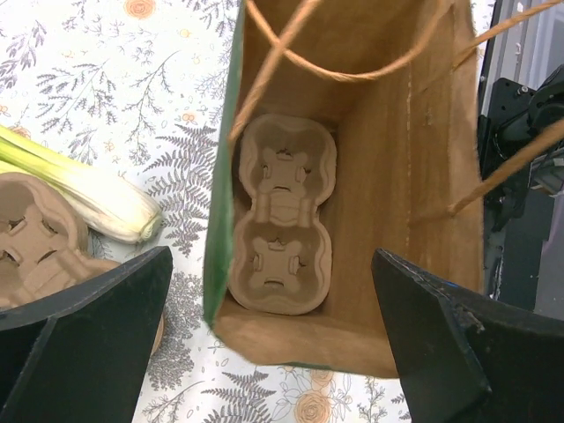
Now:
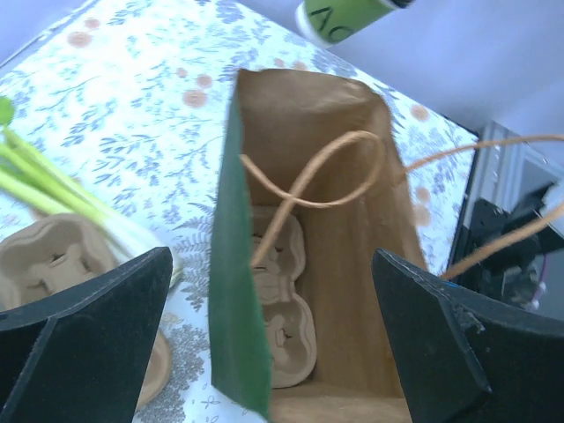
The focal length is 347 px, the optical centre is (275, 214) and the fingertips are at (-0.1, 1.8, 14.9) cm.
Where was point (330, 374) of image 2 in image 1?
[338, 308]
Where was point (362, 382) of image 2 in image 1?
[368, 318]
